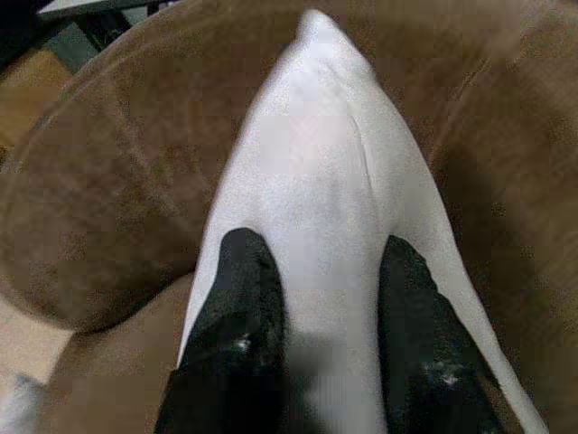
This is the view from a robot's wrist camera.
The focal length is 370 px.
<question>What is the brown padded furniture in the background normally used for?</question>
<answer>Sitting on</answer>
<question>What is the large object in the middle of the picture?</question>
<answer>It is a white, soft-looking item that looks like a pillow or cushion.</answer>
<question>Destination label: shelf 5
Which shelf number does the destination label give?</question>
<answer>Shelf 5</answer>
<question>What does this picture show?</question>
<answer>Two dark gripper fingers are against a white, pointed, pillow-like item in front of brown padded furniture.</answer>
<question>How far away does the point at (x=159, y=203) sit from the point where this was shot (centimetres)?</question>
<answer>53.9 cm</answer>
